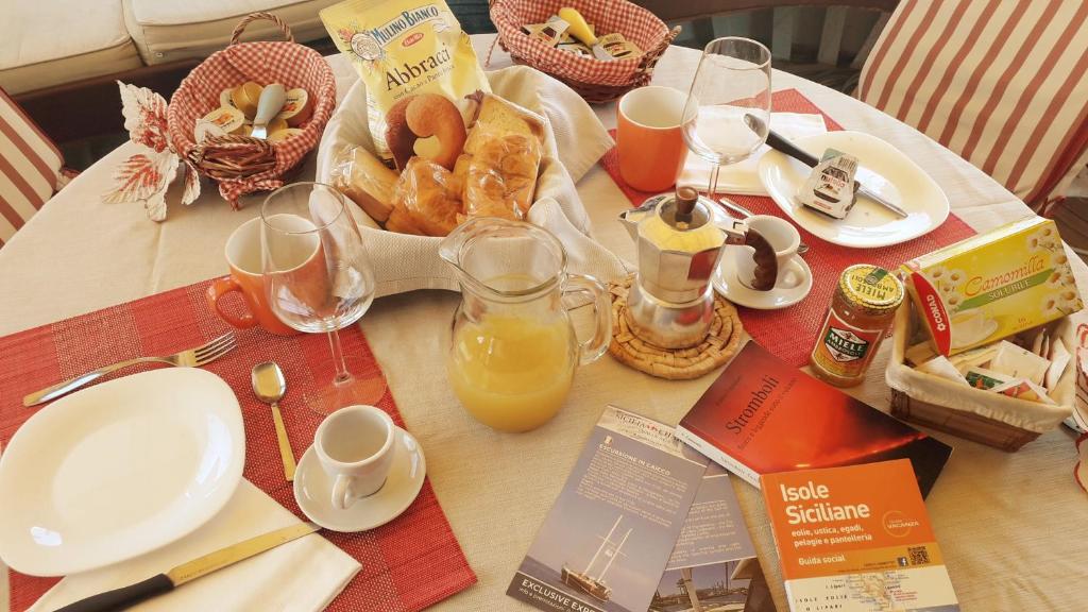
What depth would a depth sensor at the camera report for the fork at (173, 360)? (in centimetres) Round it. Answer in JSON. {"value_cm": 80}
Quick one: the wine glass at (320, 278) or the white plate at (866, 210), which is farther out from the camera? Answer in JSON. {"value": "white plate"}
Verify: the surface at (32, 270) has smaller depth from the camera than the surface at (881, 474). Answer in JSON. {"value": false}
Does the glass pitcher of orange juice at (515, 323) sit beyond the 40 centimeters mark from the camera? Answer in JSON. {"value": true}
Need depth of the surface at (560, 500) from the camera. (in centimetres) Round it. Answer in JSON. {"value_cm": 71}
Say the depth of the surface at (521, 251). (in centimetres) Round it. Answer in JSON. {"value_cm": 72}
